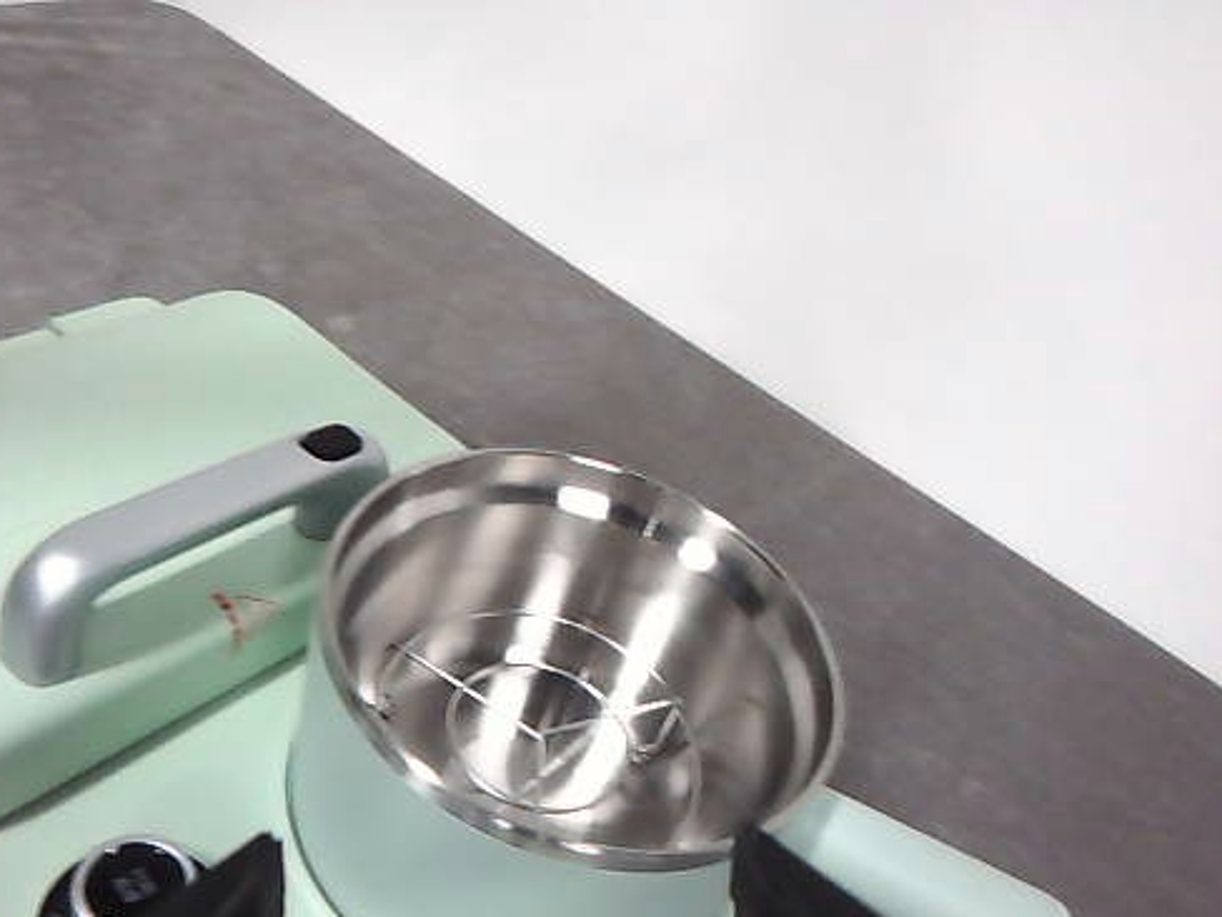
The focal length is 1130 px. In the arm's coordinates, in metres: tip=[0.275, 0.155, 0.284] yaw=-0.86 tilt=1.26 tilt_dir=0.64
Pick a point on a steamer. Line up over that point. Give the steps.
Steamer: pixel (562, 727)
Spot straight below the gripper: below the image
Gap right in the image ≈ 0.054 m
Gap up in the image ≈ 0.187 m
Image right, in the arm's axes = (cos(yaw), sin(yaw)) = (cos(-0.86), sin(-0.86)) = (0.652, -0.758)
Image up, in the arm's axes = (-sin(yaw), cos(yaw)) = (0.758, 0.652)
Move = gap right * image right + gap up * image up = 0.054 * (0.652, -0.758) + 0.187 * (0.758, 0.652) = (0.177, 0.081) m
Target = tip + move = (0.275, 0.155) + (0.177, 0.081) = (0.452, 0.236) m
Distance to move = sqrt(0.177^2 + 0.081^2) = 0.195 m
Lined up to begin with (within 0.02 m)? 0.195 >= 0.02, so no
